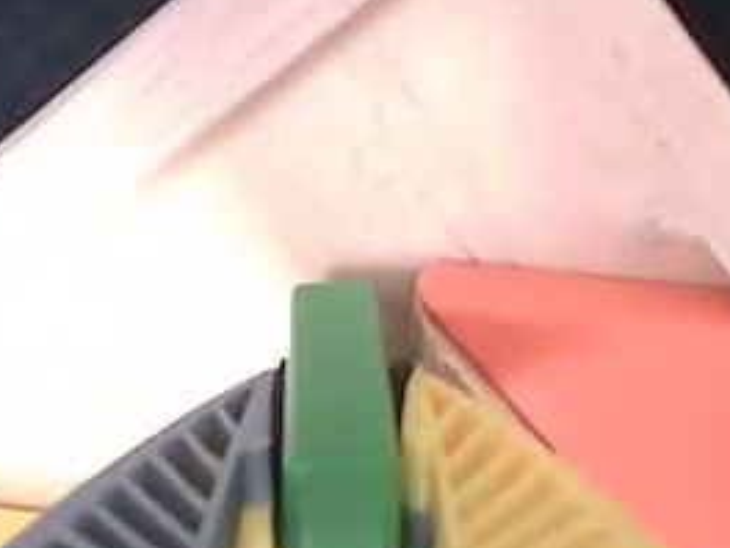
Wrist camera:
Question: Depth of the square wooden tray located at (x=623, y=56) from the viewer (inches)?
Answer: 4.9 in

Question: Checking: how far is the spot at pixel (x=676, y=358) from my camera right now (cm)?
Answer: 13.3 cm

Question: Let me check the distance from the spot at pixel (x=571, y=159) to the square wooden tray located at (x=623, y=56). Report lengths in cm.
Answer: 1.3 cm

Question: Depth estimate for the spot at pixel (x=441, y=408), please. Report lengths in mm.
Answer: 123 mm

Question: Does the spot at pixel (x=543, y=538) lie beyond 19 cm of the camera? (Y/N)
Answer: N

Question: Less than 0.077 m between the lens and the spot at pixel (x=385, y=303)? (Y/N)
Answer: N

